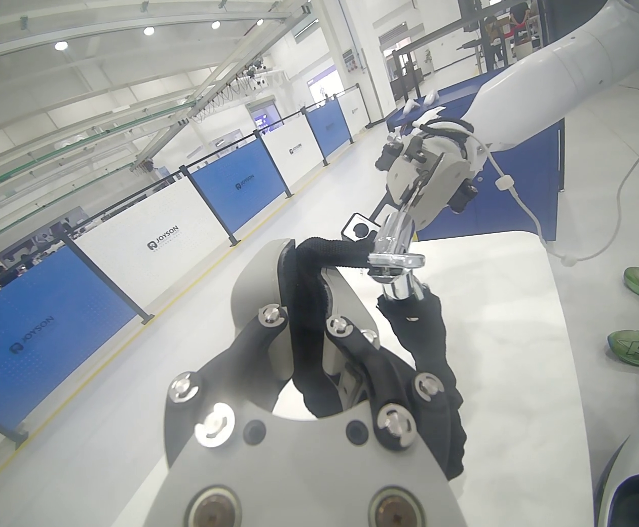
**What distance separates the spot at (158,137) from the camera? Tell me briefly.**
Depth: 17.1 ft.

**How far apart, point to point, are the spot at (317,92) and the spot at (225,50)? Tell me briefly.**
Close to 7.3 ft.

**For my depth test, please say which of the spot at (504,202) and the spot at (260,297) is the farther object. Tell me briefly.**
I'd go with the spot at (504,202).

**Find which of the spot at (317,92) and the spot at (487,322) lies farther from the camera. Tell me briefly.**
That would be the spot at (317,92).

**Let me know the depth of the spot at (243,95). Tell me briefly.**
The depth is 18.8 ft.

